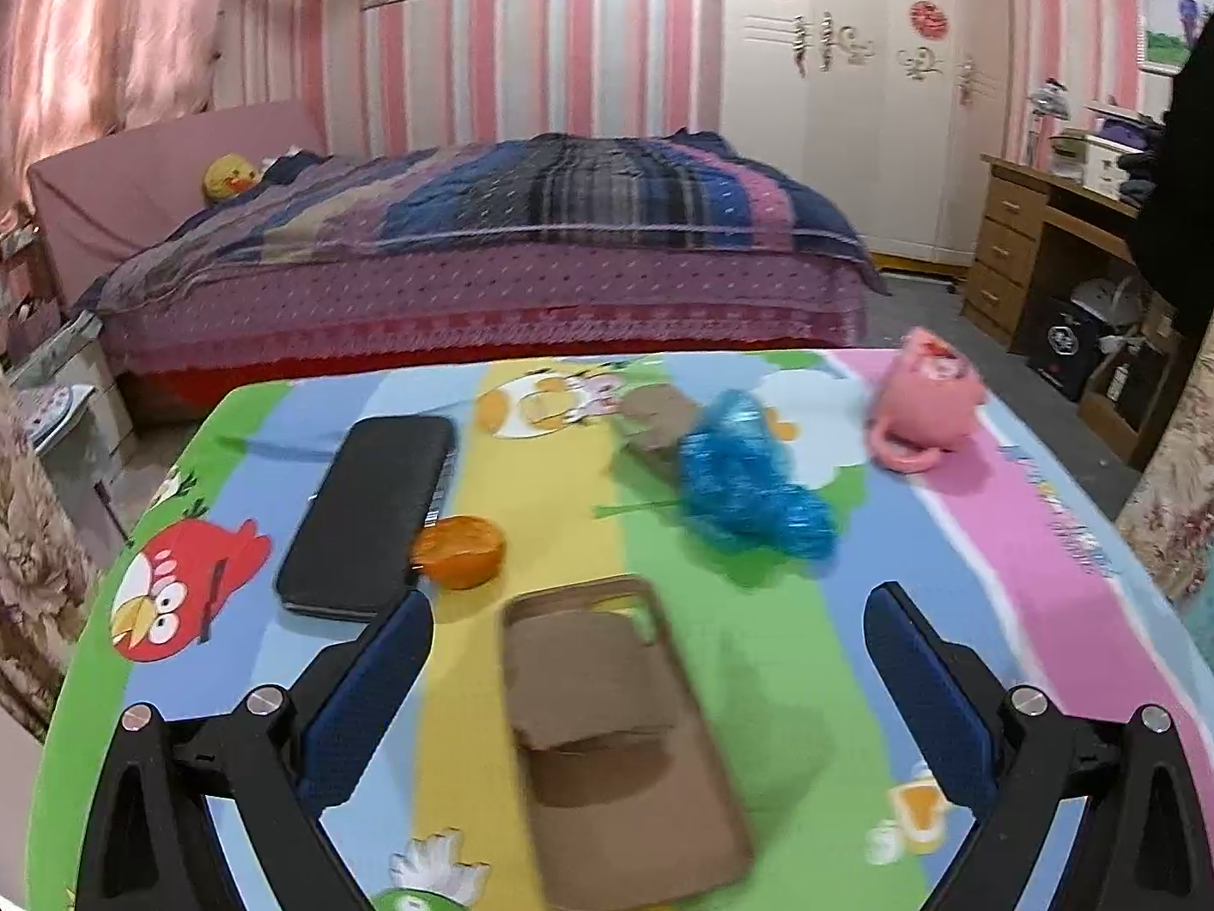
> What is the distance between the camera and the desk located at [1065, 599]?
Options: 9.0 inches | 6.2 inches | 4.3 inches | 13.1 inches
9.0 inches
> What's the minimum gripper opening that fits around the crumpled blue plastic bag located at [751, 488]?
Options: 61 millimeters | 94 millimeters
61 millimeters
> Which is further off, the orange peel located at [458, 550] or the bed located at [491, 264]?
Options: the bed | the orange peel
the bed
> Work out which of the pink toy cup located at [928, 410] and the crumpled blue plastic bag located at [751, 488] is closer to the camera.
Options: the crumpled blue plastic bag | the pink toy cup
the crumpled blue plastic bag
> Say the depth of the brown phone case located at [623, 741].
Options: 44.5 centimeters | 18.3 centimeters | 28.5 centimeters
18.3 centimeters
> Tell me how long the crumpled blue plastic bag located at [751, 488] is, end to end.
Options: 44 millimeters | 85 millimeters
85 millimeters
